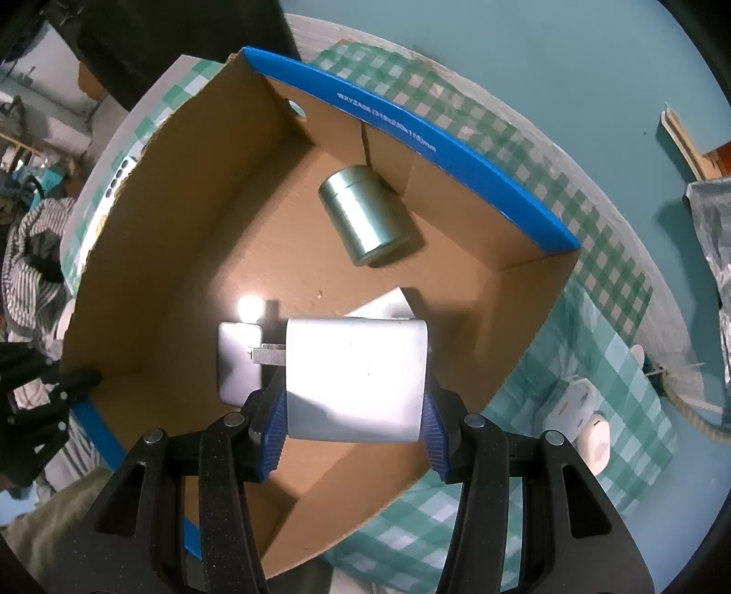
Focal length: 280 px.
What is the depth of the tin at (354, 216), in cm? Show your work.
True span ~ 4.0 cm
Edge pixels: (335, 226), (388, 199)
Span in the image = sqrt((388 - 335)**2 + (226 - 199)**2) = 59 px
Distance = focal length * true span / span in the image = 280 * 4.0 / 59 = 19.0 cm
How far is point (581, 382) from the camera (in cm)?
17.3
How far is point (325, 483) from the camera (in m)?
0.191
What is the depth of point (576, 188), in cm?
47.7
